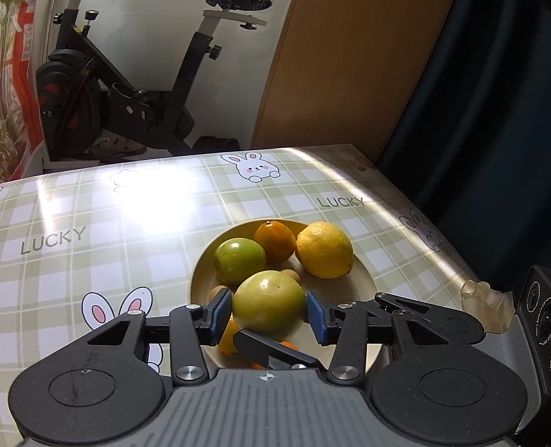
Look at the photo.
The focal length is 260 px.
<question>distance the bowl at (x=365, y=280) and point (x=215, y=128)
Tell me briefly.</question>
<answer>The direct distance between the bowl at (x=365, y=280) and point (x=215, y=128) works out to 112.1 cm.</answer>
<question>Next: point (x=353, y=212) or the bowl at (x=365, y=280), which is closer to the camera? Tell me briefly.</question>
<answer>Of point (x=353, y=212) and the bowl at (x=365, y=280), nearest the camera position is the bowl at (x=365, y=280).</answer>
<question>How far does point (x=99, y=243) lie from the point of view of this shot? Tell me briefly.</question>
<answer>The depth of point (x=99, y=243) is 24.0 cm.</answer>
<question>Work out whether point (x=215, y=128) or point (x=318, y=36) is the more distant one. Tell me briefly.</question>
<answer>In this photo, of point (x=215, y=128) and point (x=318, y=36), the more distant one is point (x=215, y=128).</answer>
<question>Which sits in front relative to the camera, point (x=266, y=311) or point (x=270, y=230)? Tell me briefly.</question>
<answer>Comparing how far point (x=266, y=311) and point (x=270, y=230) are from the camera, the nearer is point (x=266, y=311).</answer>
<question>Find the distance between point (x=290, y=144) and point (x=99, y=243). Tell me briefly.</question>
<answer>As the crow flies, point (x=290, y=144) to point (x=99, y=243) is 47.1 cm.</answer>
<question>What's the camera depth reading for point (x=290, y=144)? Tell me briefly.</question>
<answer>Point (x=290, y=144) is at a depth of 60.0 cm.</answer>
